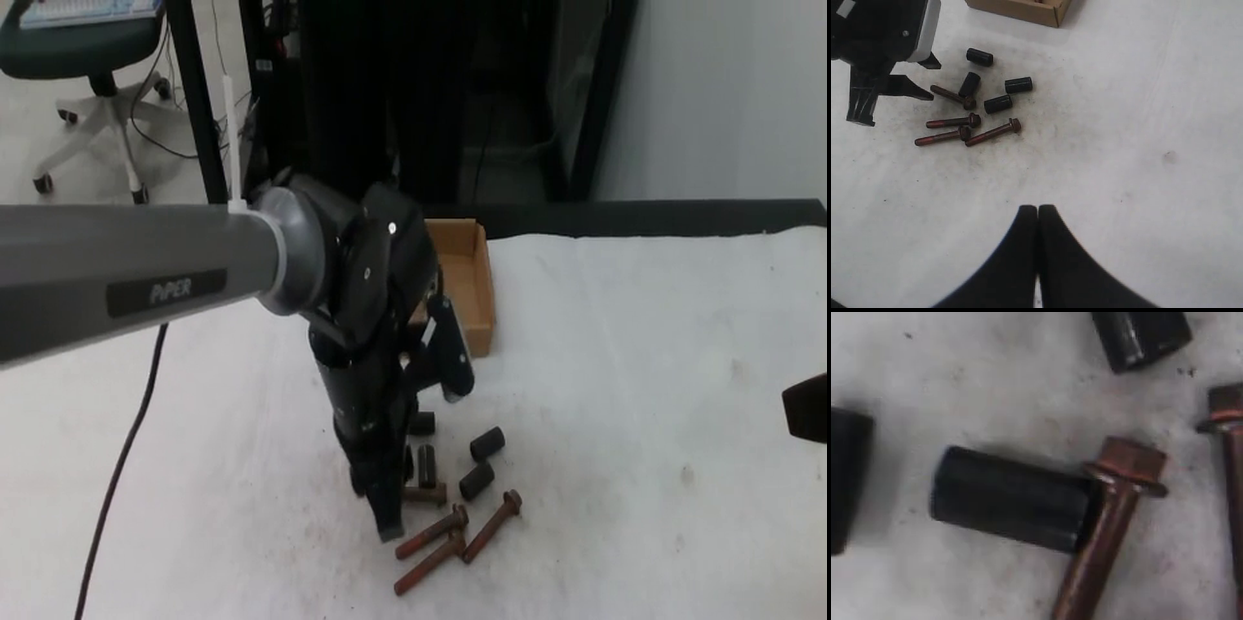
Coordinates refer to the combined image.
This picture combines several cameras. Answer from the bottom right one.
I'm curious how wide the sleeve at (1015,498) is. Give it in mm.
17mm
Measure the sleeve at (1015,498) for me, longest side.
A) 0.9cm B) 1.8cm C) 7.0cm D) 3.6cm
D
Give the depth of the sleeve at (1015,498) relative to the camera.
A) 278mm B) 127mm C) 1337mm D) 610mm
B
